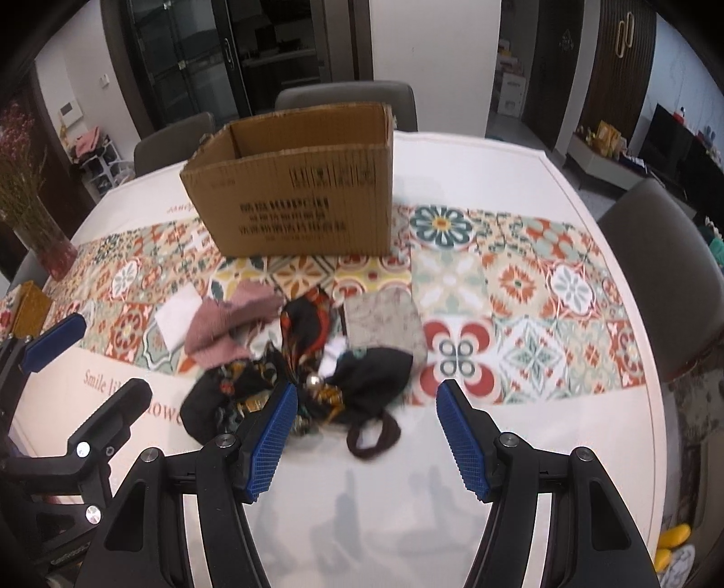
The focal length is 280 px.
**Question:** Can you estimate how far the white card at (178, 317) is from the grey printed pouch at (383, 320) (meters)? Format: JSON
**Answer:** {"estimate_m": 0.26}

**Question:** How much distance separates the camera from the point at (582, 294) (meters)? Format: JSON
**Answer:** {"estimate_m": 0.30}

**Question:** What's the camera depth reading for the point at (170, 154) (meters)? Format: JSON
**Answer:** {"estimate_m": 0.60}

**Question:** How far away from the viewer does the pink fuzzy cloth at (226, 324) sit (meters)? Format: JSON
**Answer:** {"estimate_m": 0.26}

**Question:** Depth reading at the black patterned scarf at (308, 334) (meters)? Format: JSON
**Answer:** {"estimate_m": 0.26}

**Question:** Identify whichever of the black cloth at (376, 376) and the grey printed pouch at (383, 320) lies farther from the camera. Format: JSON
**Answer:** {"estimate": "grey printed pouch"}

